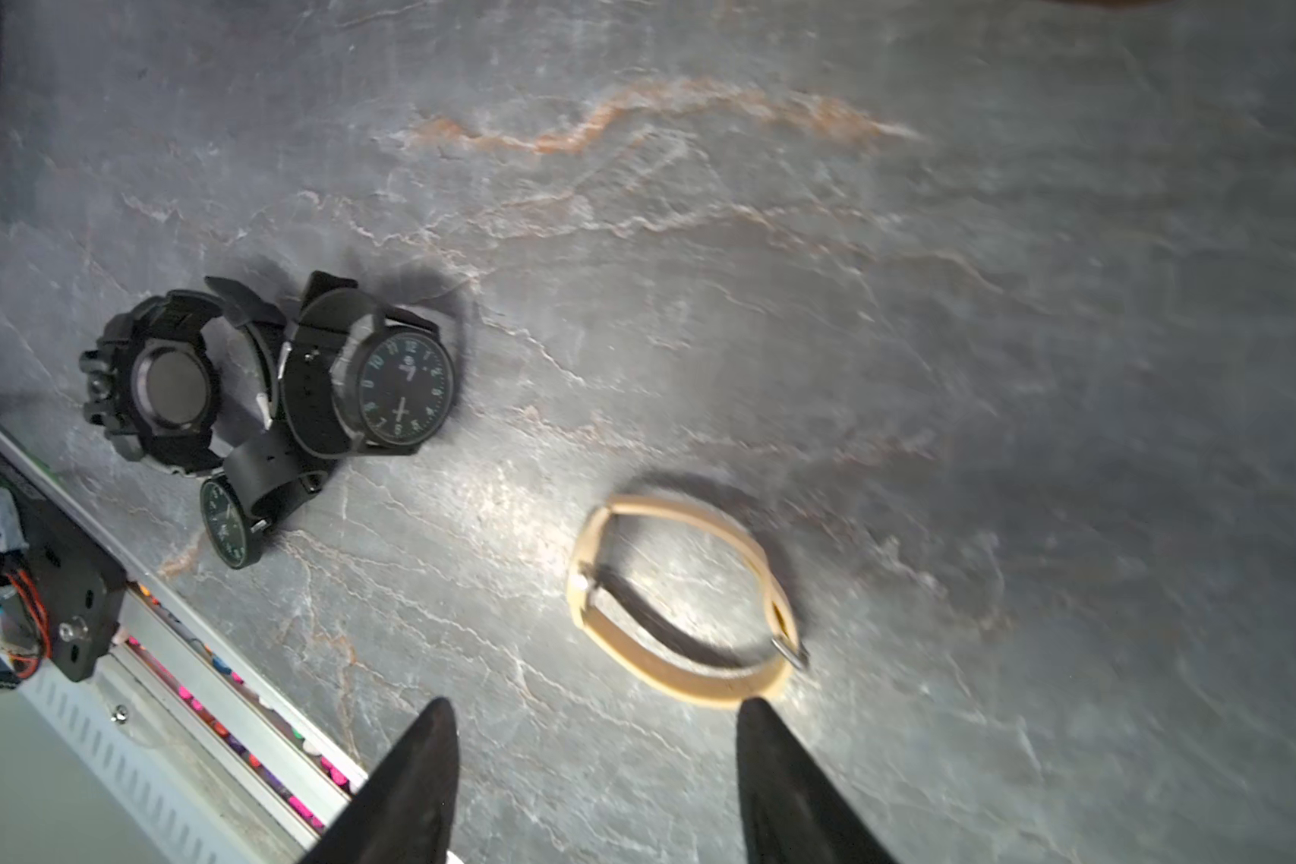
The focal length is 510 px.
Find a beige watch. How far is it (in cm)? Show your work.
Location: (698, 688)
Edge pixels: (583, 528), (789, 673)
Size in the image = √((789 - 583)² + (673 - 528)²) = 252 px
True size ≈ 8.0 cm
Distance = focal length · true size / size in the image = 510 · 8.0 / 252 = 16.2 cm
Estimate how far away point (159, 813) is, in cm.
27.7
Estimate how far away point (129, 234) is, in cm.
25.2
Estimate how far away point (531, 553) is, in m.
0.194
